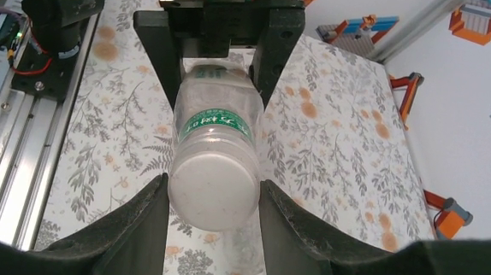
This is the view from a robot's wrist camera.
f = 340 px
**In top-left-origin pixel coordinates, is the y of the bottle at (218,112) minus the y of the white cap at (214,176) negative or positive?**
negative

**If you slide a card upward over the picture from the bottom, which of the white cap at (214,176) or the bottle at (218,112) disappears sooner?**
the white cap

